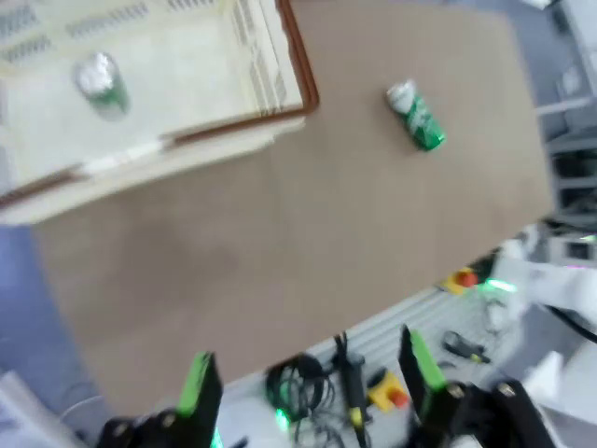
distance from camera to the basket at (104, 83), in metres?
0.301 metres
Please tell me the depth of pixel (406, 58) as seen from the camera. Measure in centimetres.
65.6 centimetres
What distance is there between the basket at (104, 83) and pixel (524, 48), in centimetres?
282.5 centimetres
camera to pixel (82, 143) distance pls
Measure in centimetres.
40.7 centimetres
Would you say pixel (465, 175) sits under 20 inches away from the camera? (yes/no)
no
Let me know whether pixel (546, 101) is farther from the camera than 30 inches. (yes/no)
yes
